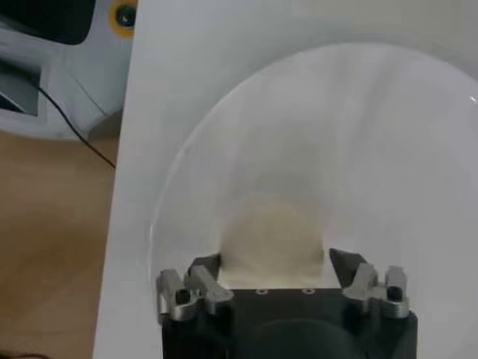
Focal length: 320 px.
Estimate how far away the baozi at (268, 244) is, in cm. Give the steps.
True span ≈ 8.1 cm
Opposite edges: (220, 244), (322, 244)
Span in the image = 322 - 220 = 102 px
Depth = focal length × true span / span in the image = 320 × 8.1 / 102 = 25.4 cm
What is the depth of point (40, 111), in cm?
71.6
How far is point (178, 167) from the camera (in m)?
0.22
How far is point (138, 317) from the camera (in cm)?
24.6
